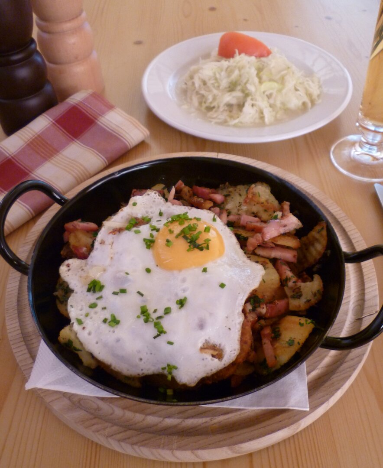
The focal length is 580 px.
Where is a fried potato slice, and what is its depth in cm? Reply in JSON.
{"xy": [285, 341], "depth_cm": 36.9}
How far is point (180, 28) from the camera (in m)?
0.79
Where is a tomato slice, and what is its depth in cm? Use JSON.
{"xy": [241, 46], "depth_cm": 64.6}
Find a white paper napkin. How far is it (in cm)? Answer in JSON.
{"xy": [259, 398], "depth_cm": 36.4}
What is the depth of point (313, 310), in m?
0.39
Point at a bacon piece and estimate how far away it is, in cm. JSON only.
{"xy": [268, 346], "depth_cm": 37.1}
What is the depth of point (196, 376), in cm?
36.0
